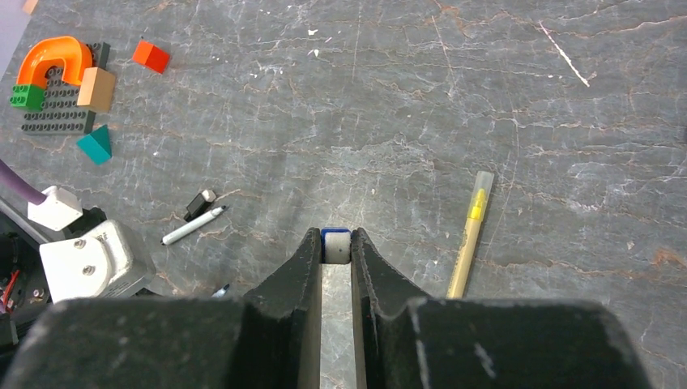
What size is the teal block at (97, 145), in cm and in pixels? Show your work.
Physical span ≈ 3.6 cm
Edges: (90, 133), (107, 159)
Apparent span = sqrt((107 - 90)^2 + (159 - 133)^2) = 31 px
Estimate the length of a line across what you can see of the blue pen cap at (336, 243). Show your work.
Physical span ≈ 1.3 cm
Edges: (336, 228), (336, 263)
Apparent span = 263 - 228 = 35 px
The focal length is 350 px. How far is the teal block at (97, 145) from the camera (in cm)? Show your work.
Distance = focal length * physical span / apparent span = 350 * 3.6 / 31 = 40.6 cm
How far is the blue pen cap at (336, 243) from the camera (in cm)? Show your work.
Distance = focal length * physical span / apparent span = 350 * 1.3 / 35 = 13.0 cm
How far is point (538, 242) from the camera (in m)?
0.261
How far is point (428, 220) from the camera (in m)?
0.290
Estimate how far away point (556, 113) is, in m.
0.271
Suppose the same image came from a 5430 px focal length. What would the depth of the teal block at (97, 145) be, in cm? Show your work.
Distance = focal length * physical span / apparent span = 5430 * 3.6 / 31 = 630.6 cm
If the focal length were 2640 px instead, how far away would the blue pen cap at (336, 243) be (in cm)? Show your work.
Distance = focal length * physical span / apparent span = 2640 * 1.3 / 35 = 98.1 cm
